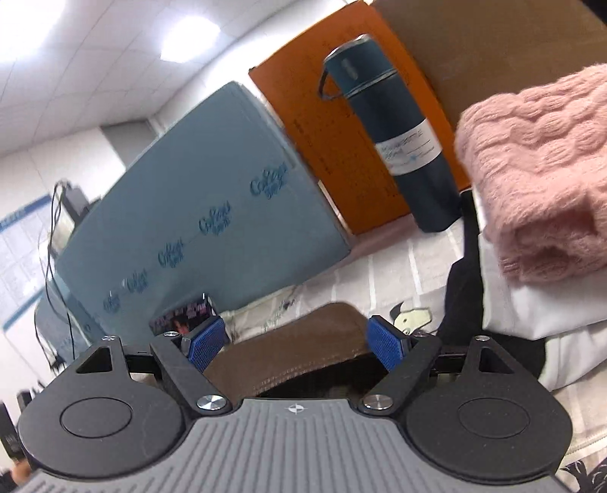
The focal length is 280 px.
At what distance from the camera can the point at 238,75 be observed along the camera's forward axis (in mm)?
3288

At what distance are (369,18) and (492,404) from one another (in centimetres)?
37.9

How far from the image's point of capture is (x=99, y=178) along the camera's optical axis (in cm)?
258.2

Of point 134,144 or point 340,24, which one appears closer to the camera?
point 340,24

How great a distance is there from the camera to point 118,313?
16.18 inches

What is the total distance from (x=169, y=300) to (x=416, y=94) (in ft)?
1.46

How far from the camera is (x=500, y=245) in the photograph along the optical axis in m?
0.11

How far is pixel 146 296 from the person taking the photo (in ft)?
1.30

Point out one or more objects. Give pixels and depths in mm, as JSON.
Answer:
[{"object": "flask label", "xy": [410, 148], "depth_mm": 256}]

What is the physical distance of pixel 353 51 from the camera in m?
0.22

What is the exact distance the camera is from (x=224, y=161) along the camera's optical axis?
32.6cm

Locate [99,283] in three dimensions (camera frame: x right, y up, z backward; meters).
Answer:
(-0.333, -0.055, -0.390)

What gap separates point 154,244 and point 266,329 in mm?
198

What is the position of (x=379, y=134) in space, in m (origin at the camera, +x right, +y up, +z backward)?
(0.084, 0.120, -0.265)

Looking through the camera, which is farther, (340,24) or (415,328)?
(340,24)

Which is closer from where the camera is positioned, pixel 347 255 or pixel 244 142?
pixel 244 142

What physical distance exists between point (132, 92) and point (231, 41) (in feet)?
4.97

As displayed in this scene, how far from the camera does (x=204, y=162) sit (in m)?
0.33
